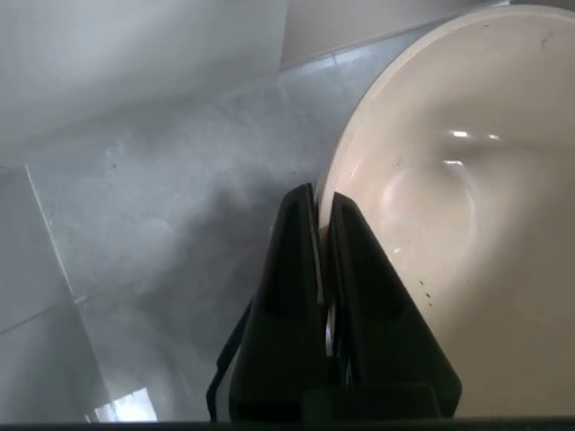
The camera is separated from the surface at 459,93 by 15 centimetres.
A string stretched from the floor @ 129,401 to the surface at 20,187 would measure 42 centimetres.
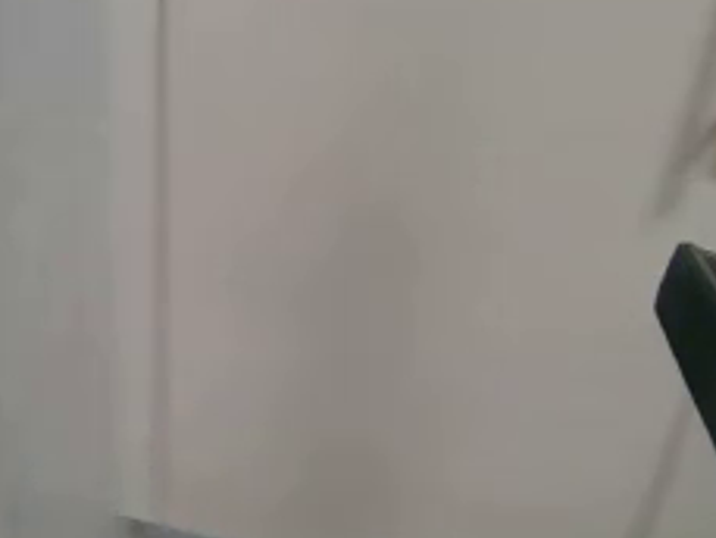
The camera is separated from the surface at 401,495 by 86 centimetres.
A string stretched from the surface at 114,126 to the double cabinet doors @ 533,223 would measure 30 centimetres.
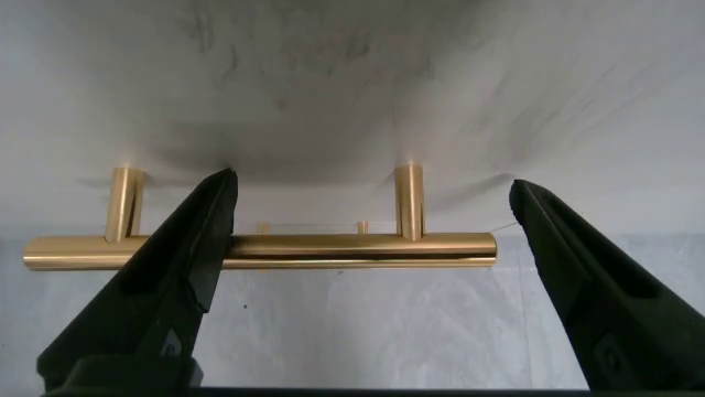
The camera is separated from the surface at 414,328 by 50 centimetres.
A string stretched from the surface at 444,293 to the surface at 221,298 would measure 32 centimetres.
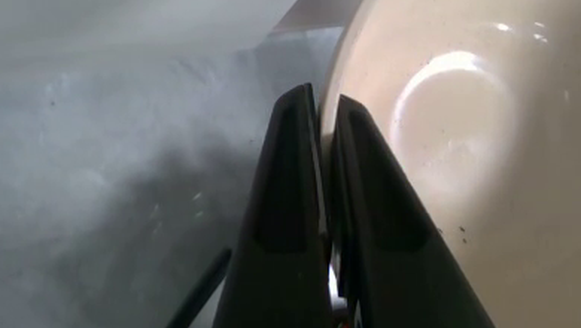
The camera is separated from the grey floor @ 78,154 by 72 centimetres.
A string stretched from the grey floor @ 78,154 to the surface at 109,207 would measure 9 centimetres.
